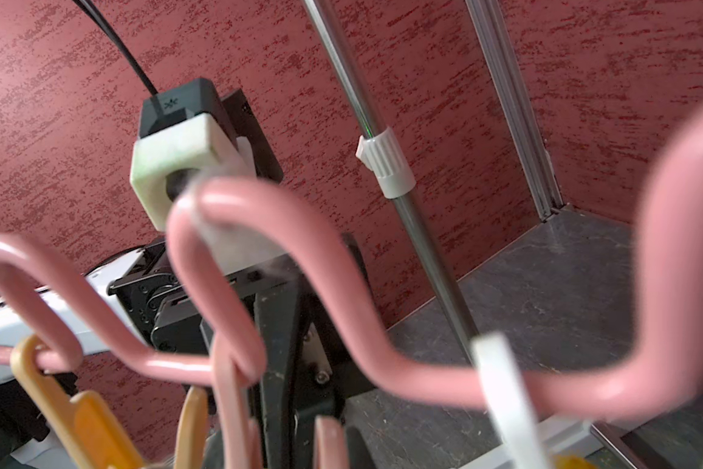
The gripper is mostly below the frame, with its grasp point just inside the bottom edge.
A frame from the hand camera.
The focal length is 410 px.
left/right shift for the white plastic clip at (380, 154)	6.8 centimetres to the right
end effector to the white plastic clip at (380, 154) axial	24.7 centimetres
